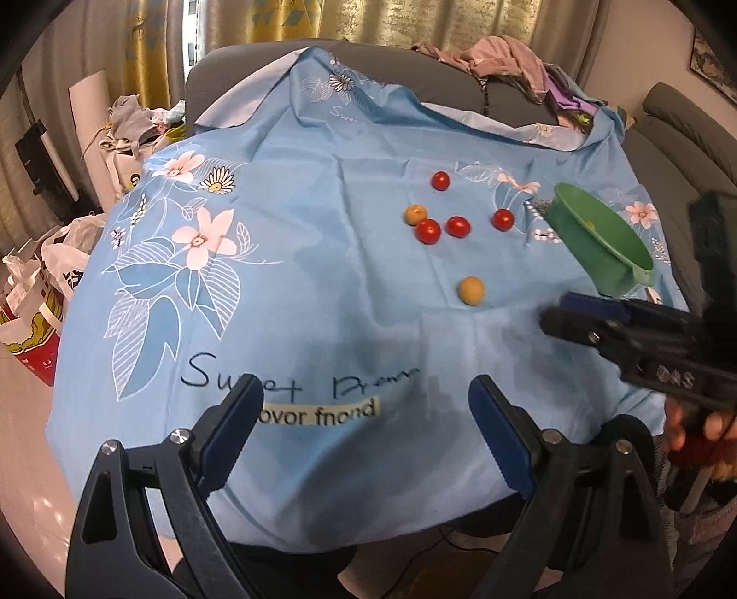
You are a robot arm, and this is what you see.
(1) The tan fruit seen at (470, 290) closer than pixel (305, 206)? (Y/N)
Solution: Y
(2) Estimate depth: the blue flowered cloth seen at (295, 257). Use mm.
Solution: 261
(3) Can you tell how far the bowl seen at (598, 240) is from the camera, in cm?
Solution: 25.0
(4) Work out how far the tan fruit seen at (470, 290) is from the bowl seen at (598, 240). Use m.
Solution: 0.191
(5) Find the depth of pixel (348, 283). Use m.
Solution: 0.232
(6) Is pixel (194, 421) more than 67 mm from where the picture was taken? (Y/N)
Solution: Y
